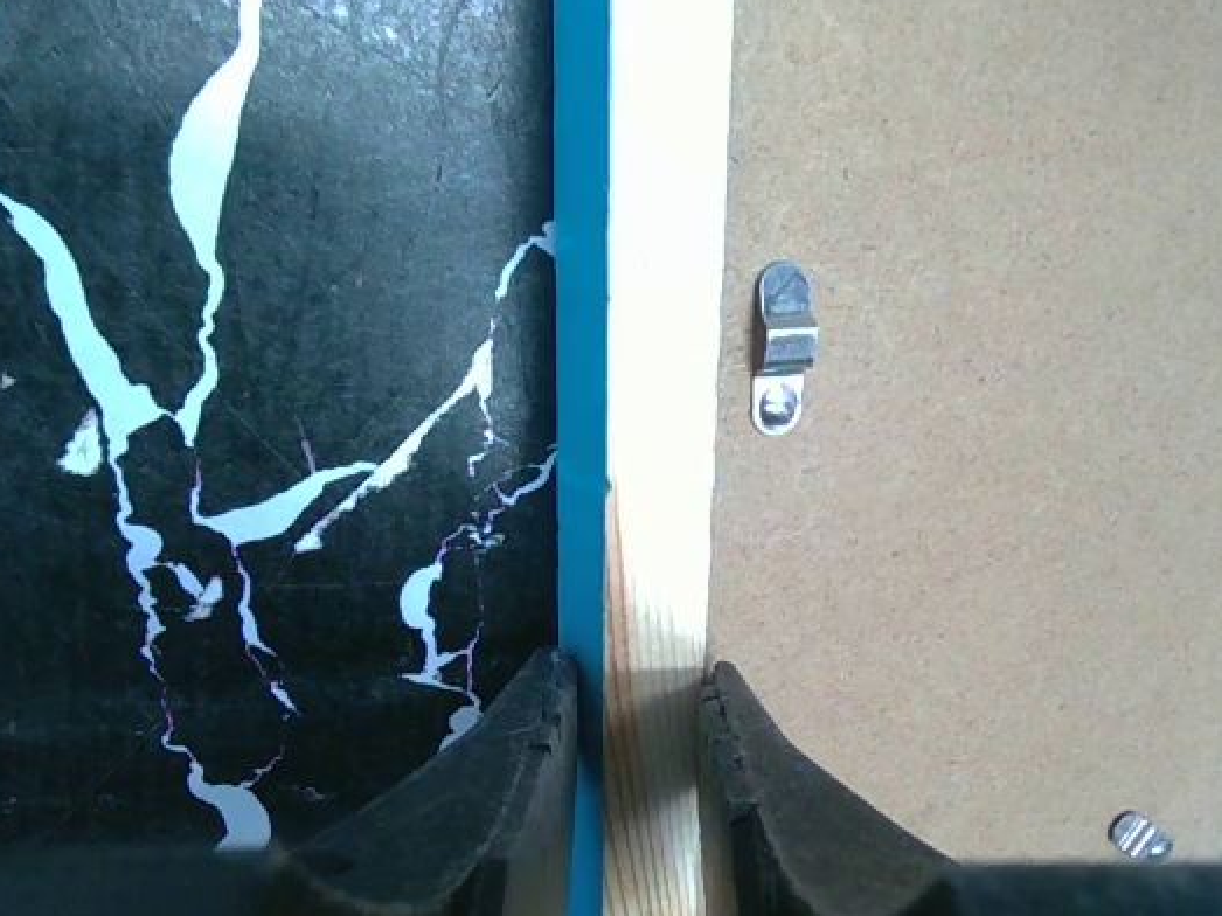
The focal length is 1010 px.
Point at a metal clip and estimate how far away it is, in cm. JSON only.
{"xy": [790, 328], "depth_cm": 13.8}
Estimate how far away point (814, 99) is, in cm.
12.9
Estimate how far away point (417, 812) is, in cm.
8.9
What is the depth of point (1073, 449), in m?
0.168
